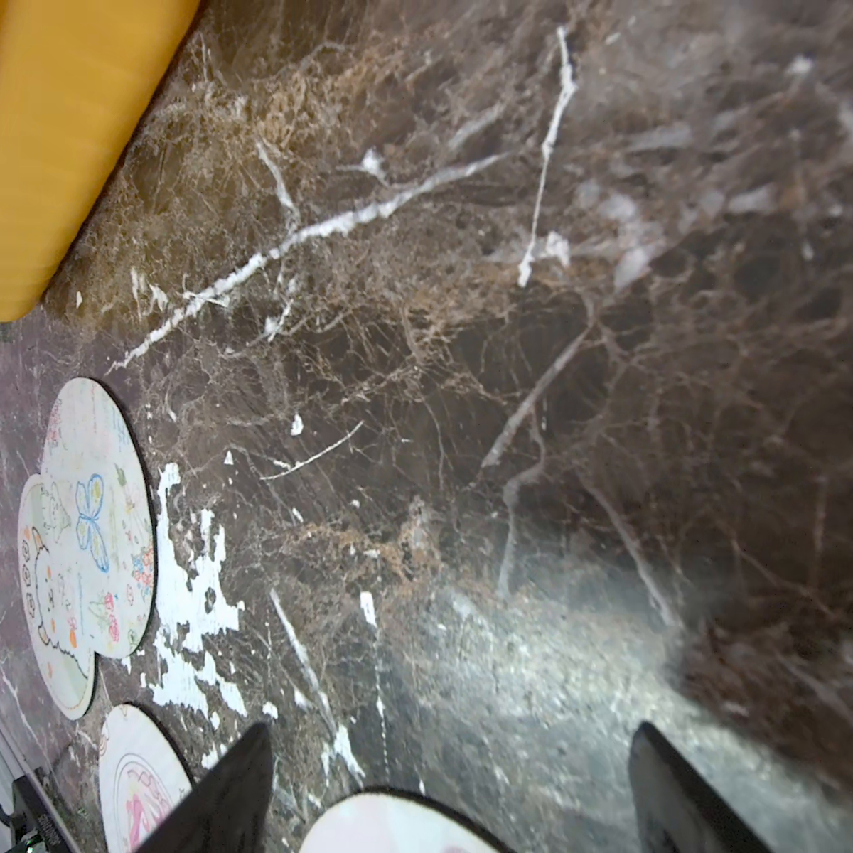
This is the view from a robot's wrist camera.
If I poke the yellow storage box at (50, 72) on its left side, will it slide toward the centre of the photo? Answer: yes
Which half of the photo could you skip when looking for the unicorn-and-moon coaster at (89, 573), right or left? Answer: right
